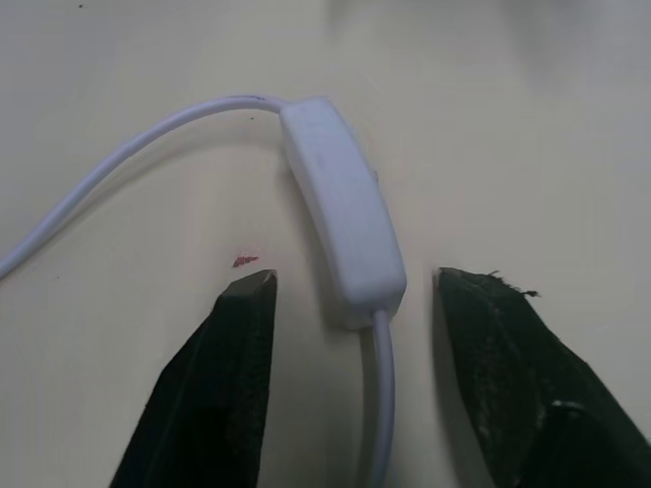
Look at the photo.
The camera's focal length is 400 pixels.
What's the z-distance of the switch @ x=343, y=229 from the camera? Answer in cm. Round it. Approximately 9 centimeters.
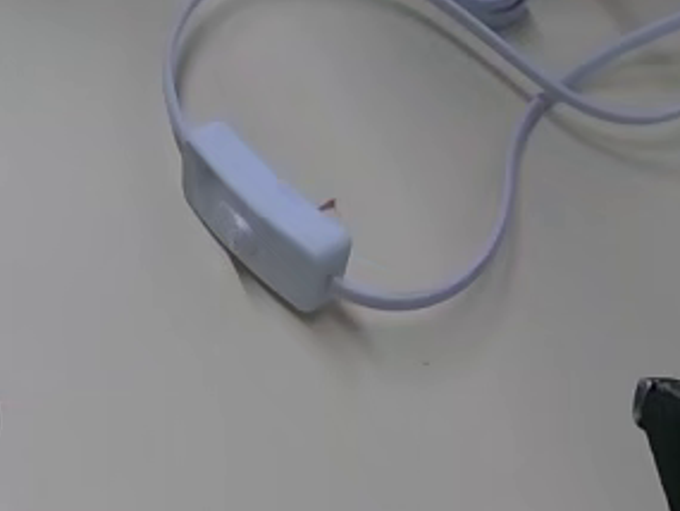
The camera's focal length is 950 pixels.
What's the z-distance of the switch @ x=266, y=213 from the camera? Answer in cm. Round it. Approximately 24 centimeters.
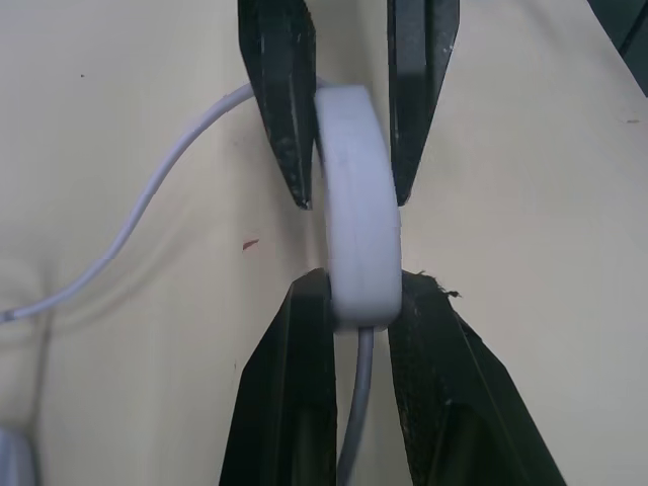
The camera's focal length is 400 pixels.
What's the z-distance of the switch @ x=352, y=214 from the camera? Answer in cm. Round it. Approximately 7 centimeters.
